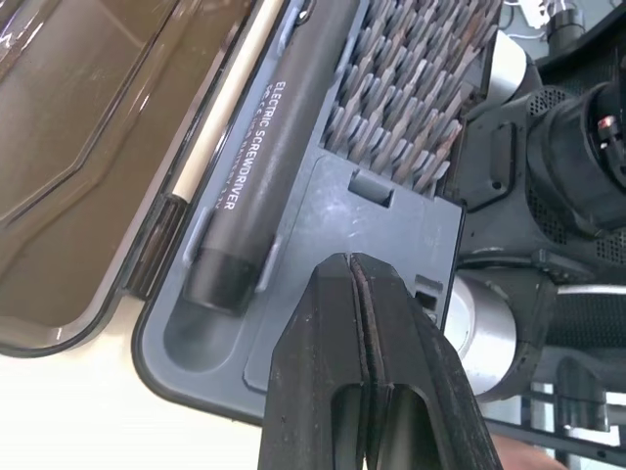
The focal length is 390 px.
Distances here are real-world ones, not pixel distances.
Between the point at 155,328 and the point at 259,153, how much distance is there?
0.054 metres

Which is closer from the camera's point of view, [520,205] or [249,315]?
[249,315]

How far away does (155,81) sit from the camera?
12.5cm

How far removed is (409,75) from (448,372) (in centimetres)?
9.8

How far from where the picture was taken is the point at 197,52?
13.1 cm

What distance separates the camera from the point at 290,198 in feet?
0.407

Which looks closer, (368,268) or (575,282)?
(368,268)

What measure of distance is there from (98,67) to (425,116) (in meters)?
0.106

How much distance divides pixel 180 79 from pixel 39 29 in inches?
1.71

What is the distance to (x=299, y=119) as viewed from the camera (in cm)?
10.7

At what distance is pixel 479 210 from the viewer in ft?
0.829

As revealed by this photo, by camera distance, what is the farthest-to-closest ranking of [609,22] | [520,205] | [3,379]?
1. [609,22]
2. [520,205]
3. [3,379]

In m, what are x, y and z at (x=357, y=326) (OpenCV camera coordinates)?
(0.008, 0.017, 0.073)

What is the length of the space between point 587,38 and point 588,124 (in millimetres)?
302

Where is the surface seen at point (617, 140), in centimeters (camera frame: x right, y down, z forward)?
(15.4, -4.9, 19.3)

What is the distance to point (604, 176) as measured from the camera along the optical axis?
0.198 metres

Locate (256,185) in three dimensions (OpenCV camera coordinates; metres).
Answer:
(-0.015, -0.014, 0.107)

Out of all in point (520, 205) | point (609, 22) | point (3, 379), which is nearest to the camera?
point (3, 379)

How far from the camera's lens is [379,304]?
0.266 feet

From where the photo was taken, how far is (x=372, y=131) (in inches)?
4.59

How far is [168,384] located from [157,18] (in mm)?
118

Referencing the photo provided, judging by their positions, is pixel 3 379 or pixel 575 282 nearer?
pixel 3 379

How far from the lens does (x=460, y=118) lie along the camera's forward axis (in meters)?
0.132
